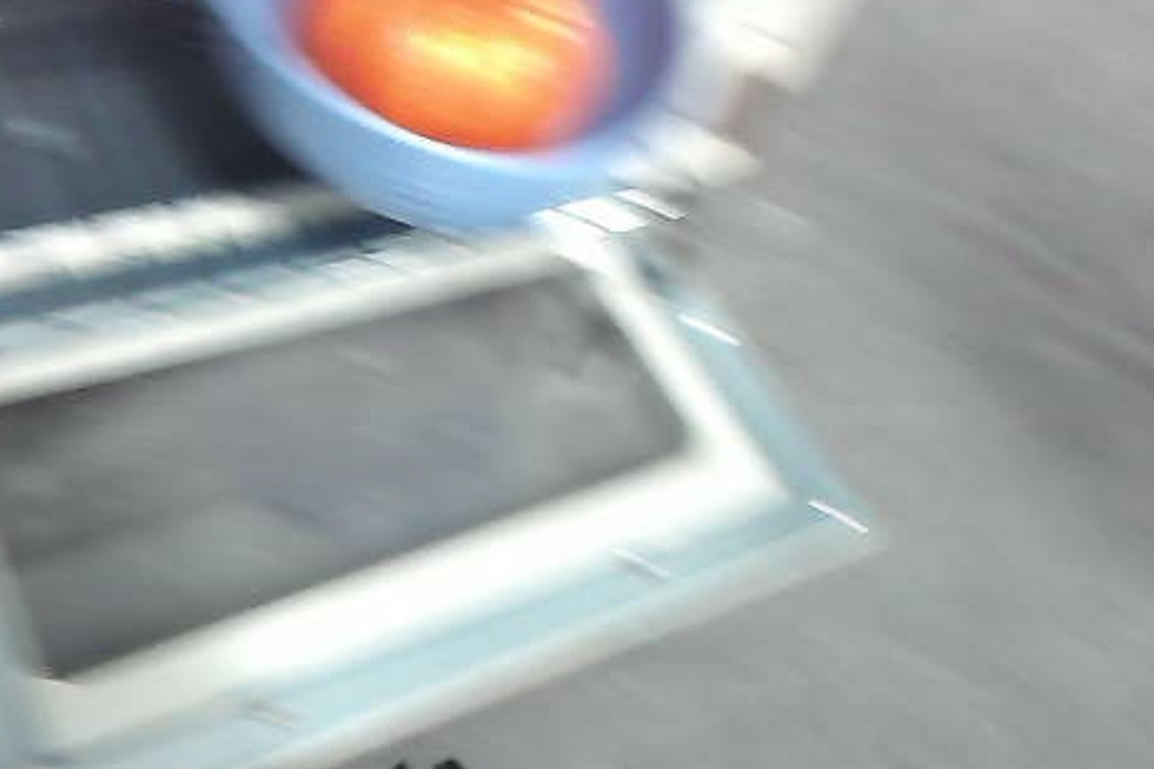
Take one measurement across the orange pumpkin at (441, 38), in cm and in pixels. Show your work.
True size ≈ 10.0 cm
Opposite edges: (299, 38), (610, 38)
Apparent size = 610 − 299 = 311 px
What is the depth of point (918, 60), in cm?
57.4
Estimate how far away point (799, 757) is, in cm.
37.1
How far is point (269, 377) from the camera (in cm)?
38.9
